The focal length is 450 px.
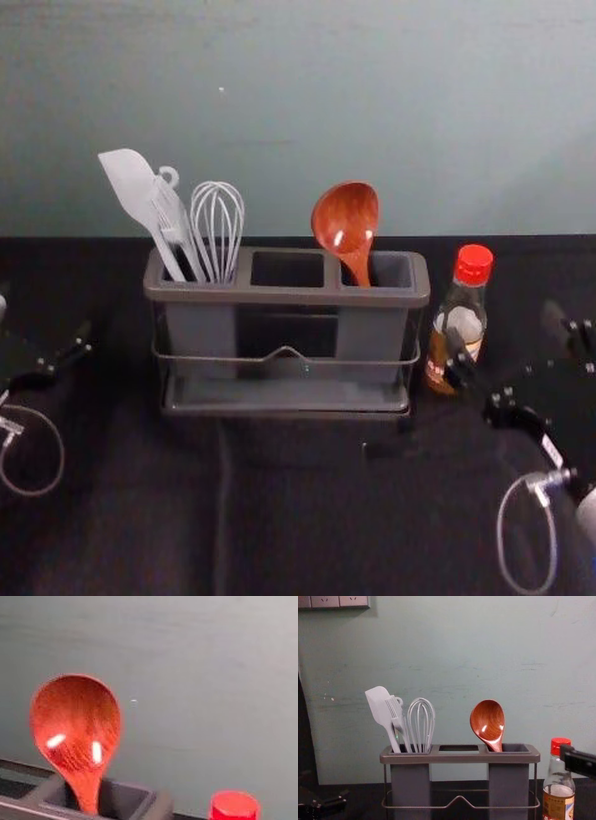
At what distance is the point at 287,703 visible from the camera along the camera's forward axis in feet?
2.611

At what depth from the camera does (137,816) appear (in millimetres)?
271

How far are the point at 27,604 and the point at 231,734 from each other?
46.8 cm

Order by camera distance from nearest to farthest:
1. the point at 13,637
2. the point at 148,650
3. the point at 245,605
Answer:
1. the point at 245,605
2. the point at 148,650
3. the point at 13,637

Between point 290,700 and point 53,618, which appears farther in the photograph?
point 53,618

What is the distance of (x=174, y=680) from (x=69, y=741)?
1.802 feet

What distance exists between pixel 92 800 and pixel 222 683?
0.555 meters

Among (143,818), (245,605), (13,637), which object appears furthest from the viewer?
(13,637)

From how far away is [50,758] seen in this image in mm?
302

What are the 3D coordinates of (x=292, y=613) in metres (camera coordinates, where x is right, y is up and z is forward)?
(0.242, 0.159, 0.747)

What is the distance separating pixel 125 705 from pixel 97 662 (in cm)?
9.9

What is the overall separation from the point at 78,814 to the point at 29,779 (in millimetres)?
774

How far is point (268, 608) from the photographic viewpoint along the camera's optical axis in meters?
0.755

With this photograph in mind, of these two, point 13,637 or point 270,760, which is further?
point 13,637

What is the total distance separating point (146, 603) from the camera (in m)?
0.809

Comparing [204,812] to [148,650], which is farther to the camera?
[204,812]

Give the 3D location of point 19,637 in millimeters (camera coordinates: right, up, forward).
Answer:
(-259, 142, 901)

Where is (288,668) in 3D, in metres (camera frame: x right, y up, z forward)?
(0.244, 0.068, 0.776)

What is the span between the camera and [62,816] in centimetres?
26.8

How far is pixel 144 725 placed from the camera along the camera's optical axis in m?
0.886

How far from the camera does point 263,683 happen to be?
2.612 feet

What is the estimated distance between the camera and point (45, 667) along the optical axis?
2.972 feet

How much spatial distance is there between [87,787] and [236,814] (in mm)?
100
